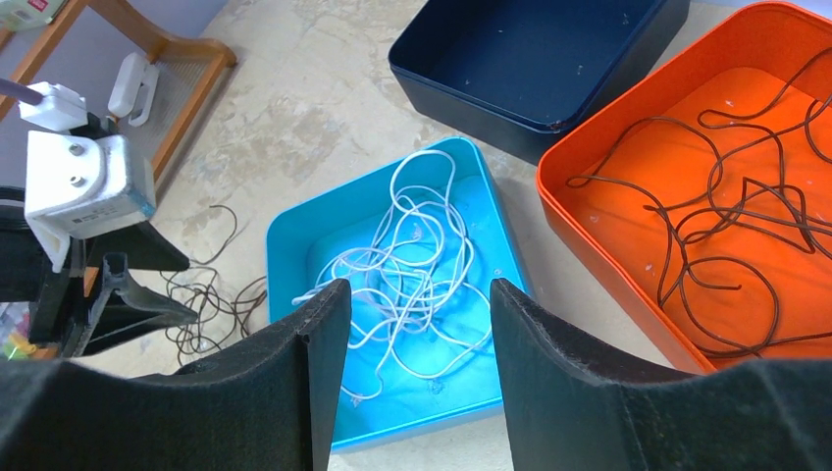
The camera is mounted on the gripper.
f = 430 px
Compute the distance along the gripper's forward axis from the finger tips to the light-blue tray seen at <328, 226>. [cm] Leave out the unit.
16.5

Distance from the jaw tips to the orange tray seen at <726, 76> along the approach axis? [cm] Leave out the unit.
20.3

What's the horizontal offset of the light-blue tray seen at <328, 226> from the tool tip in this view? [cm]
left 8.3

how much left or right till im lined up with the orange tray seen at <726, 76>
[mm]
right 221

